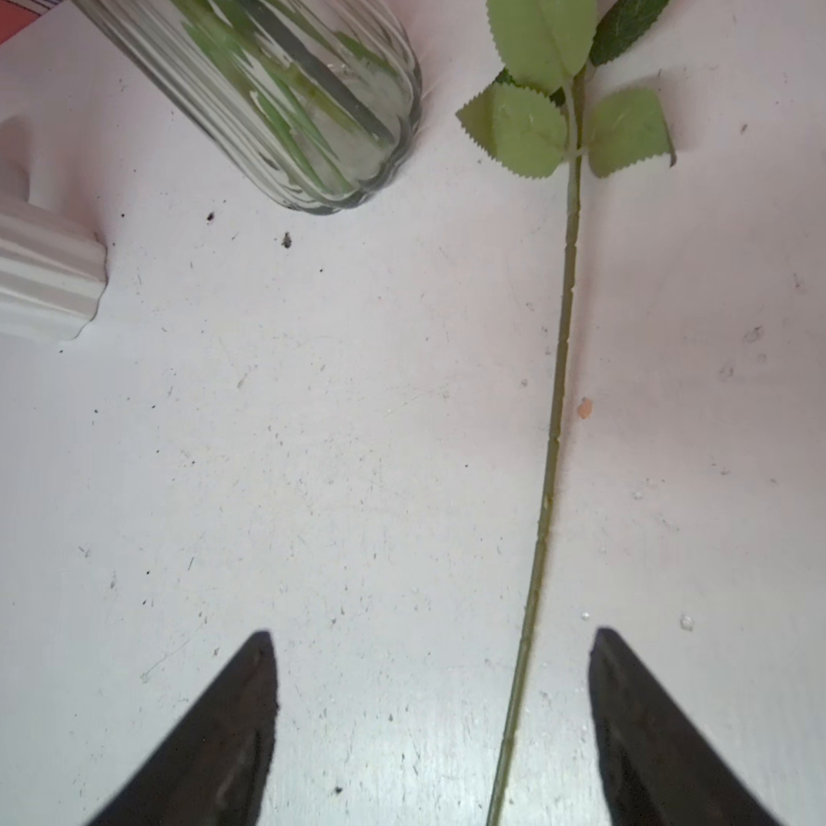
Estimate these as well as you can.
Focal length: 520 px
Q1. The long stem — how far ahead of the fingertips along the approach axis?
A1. I'd say 6.3 inches.

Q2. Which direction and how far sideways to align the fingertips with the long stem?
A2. Estimate: 2.0 inches to the right.

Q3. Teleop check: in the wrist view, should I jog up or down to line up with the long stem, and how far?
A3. Roughly 3.4 inches up.

